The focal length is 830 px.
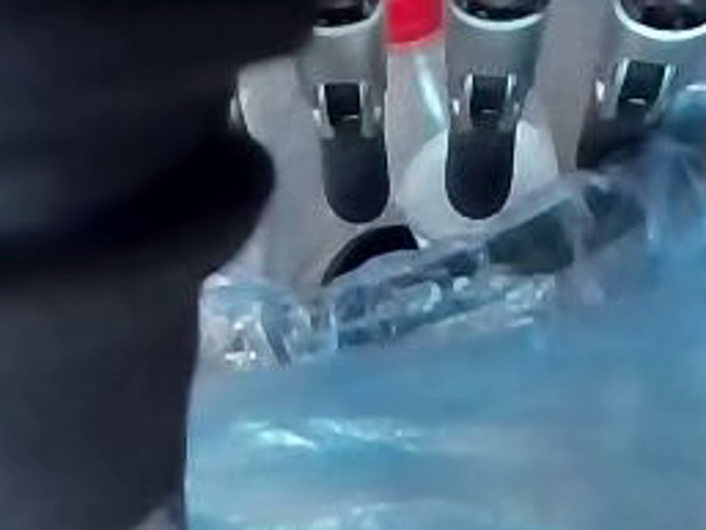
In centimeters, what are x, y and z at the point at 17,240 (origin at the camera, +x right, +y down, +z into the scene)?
(-1.9, -0.1, 5.1)

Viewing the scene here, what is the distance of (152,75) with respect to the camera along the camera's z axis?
2.01 inches

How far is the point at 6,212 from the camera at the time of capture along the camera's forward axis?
0.05 meters

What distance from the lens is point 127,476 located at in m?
0.08

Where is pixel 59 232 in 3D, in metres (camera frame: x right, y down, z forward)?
(-0.017, -0.002, 0.052)

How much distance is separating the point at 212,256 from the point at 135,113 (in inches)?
0.50

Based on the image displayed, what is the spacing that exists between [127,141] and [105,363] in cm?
1.7

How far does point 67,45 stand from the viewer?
0.05 metres

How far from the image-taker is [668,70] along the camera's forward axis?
0.443 ft

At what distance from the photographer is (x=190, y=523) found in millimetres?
148

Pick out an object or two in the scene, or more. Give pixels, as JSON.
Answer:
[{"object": "blue bag", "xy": [663, 490]}]

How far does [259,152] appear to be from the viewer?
0.07 metres

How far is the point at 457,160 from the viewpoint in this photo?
0.20 m
